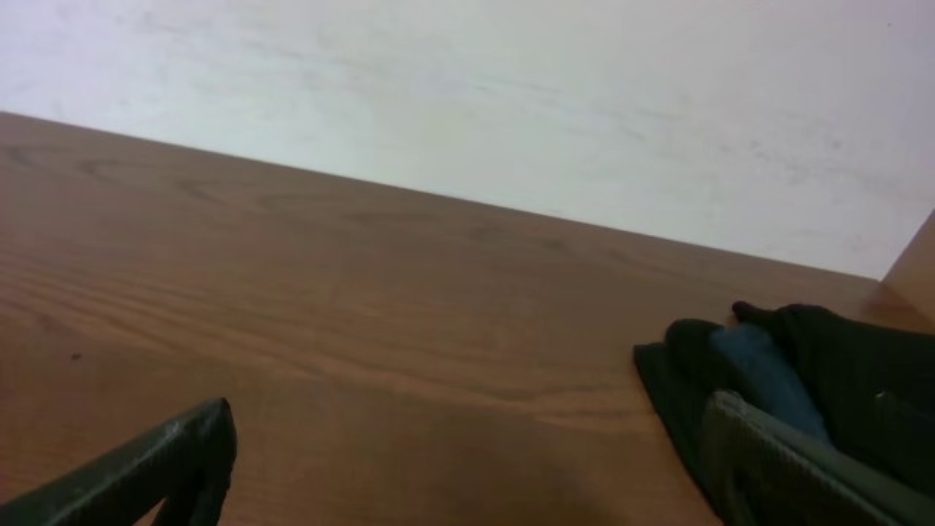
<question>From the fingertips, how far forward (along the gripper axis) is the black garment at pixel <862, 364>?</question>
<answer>About 23.5 centimetres.</answer>
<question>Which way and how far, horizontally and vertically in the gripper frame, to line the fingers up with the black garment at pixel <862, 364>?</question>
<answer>Move 31.4 centimetres to the right and 15.8 centimetres down.</answer>
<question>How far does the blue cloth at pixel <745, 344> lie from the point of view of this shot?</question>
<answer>The camera is 39.7 centimetres from the blue cloth.</answer>
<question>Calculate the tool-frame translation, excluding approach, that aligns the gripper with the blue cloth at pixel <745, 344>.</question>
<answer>The sideways and vertical offset from the gripper's axis to the blue cloth at pixel <745, 344> is 23.6 centimetres to the right and 15.7 centimetres down.</answer>
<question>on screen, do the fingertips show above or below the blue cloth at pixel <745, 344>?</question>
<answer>In the picture, the fingertips are below the blue cloth at pixel <745, 344>.</answer>
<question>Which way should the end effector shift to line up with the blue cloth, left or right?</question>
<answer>My answer: right.</answer>
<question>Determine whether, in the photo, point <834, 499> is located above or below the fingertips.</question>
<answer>Point <834, 499> appears below the fingertips in the photo.</answer>
